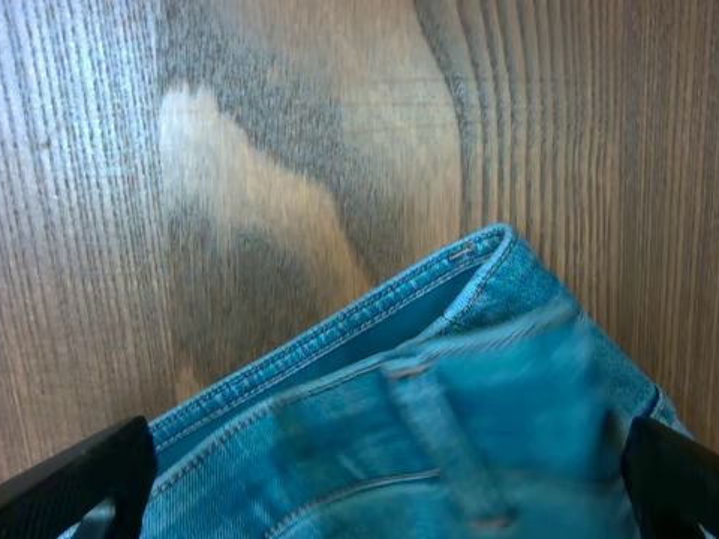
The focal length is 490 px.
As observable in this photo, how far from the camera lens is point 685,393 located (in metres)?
0.173

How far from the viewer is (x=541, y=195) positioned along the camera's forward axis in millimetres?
164

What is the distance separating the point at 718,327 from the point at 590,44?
0.368ft

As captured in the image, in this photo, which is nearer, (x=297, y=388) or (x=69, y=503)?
(x=69, y=503)

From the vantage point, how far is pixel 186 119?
164mm

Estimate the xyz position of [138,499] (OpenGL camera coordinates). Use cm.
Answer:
(-4.1, -4.3, -9.4)

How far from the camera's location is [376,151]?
0.164 metres

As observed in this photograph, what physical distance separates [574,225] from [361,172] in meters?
0.076

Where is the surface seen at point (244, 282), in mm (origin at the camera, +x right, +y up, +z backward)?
(-39, -4, -172)

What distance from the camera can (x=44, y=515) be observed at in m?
0.070

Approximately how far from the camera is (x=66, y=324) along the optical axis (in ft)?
0.576

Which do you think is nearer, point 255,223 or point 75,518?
point 75,518

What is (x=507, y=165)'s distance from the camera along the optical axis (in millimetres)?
163

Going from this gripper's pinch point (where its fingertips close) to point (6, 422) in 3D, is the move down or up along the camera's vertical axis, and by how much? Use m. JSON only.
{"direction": "down", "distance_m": 0.021}

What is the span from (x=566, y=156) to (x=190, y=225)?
0.131 metres

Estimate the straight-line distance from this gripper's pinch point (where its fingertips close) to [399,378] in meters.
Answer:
0.062

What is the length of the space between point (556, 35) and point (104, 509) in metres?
0.177

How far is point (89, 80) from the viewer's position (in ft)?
0.535

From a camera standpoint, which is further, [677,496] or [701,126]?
[701,126]

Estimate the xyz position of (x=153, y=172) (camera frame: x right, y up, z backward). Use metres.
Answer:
(-0.068, 0.032, -0.167)

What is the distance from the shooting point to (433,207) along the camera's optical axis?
166 mm

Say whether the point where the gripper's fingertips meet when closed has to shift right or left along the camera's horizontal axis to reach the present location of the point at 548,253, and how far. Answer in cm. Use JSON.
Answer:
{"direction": "right", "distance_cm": 6.1}

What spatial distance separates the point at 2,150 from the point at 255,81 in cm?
8.6

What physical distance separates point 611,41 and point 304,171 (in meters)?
0.112

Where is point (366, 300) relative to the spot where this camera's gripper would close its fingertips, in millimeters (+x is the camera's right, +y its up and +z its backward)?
(-3, 24, -71)
